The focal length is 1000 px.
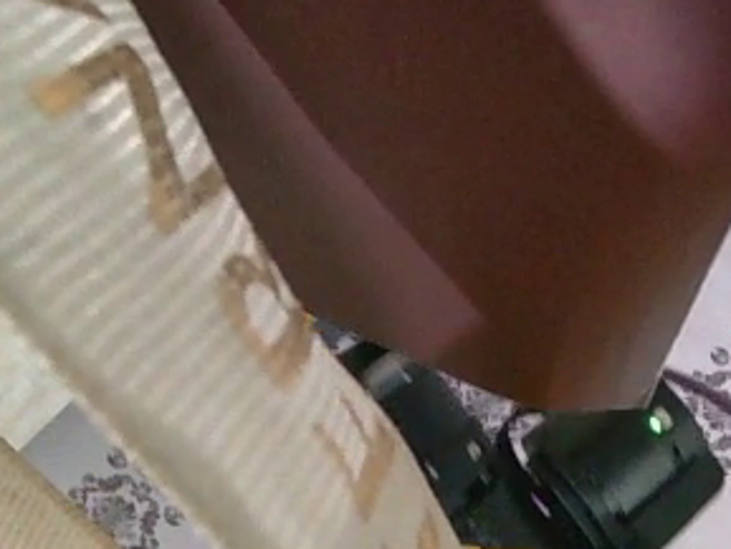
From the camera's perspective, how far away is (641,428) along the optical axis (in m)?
0.399

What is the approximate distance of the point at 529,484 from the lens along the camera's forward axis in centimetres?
40.8

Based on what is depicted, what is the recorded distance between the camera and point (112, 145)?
0.053 meters

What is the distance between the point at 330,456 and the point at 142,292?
0.015 meters

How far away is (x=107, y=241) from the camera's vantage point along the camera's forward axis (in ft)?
0.168

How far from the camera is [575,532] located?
0.403 m

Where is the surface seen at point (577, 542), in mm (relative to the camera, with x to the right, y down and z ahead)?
(87, 109, 403)

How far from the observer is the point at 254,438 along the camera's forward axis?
5.5cm

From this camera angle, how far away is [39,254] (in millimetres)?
49

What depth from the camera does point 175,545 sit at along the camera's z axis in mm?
710

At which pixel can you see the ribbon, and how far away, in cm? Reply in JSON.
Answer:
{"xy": [61, 127], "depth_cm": 5.1}

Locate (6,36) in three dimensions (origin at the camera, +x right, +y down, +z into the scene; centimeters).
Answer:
(-1.7, -1.2, 5.0)
